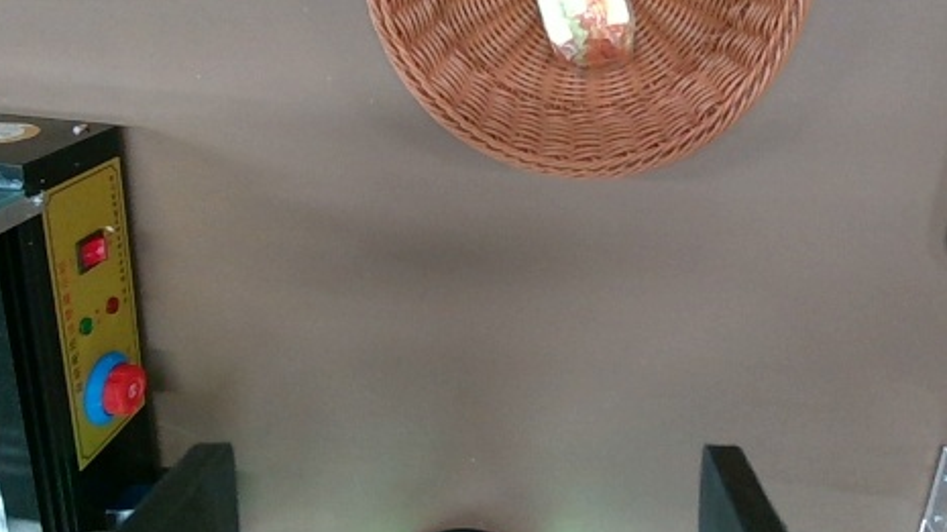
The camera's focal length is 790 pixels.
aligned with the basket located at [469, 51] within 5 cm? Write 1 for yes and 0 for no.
0
